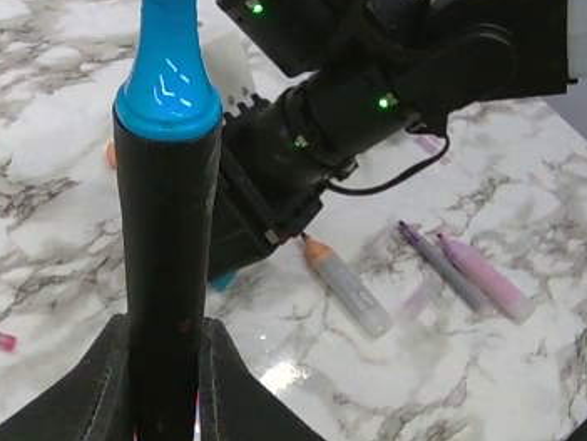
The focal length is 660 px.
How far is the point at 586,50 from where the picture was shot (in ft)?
1.062

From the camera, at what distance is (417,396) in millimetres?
506

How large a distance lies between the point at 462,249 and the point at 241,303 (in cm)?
21.9

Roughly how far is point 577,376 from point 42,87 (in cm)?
52.0

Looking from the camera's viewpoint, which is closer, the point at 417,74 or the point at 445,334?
the point at 417,74

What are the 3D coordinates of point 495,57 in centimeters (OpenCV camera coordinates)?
(9.2, -7.5, 32.0)

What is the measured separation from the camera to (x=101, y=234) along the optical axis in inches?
19.20

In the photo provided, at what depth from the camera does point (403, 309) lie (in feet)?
1.811

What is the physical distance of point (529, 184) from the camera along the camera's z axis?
28.01 inches

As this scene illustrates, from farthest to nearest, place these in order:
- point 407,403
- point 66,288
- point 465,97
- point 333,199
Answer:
point 333,199, point 407,403, point 66,288, point 465,97

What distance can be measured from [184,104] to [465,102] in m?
0.269

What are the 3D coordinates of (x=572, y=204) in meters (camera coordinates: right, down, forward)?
(0.284, -0.015, 0.717)

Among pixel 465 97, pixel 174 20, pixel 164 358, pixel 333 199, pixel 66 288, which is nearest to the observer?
pixel 174 20

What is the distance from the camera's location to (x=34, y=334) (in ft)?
1.384

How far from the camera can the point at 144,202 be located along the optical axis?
98 millimetres

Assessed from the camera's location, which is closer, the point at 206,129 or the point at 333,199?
the point at 206,129

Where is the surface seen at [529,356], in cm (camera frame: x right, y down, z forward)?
(19.5, 11.4, 57.0)

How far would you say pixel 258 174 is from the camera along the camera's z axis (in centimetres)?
41.3

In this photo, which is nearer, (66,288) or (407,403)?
(66,288)

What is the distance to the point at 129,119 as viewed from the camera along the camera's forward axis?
0.092 meters

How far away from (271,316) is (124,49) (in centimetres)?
30.4

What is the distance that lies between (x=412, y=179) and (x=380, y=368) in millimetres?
215
